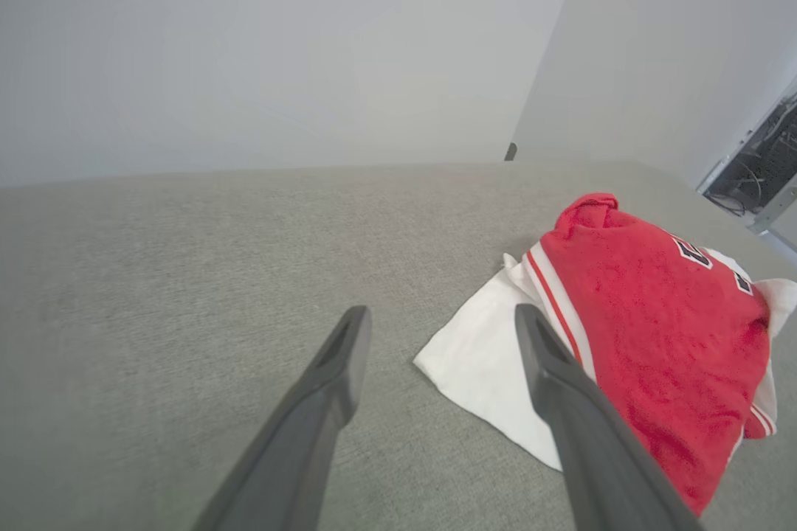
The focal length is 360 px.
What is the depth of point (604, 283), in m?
0.225
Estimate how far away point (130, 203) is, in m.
0.258
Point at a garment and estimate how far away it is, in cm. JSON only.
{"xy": [663, 318], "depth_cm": 20.8}
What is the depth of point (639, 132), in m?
0.932
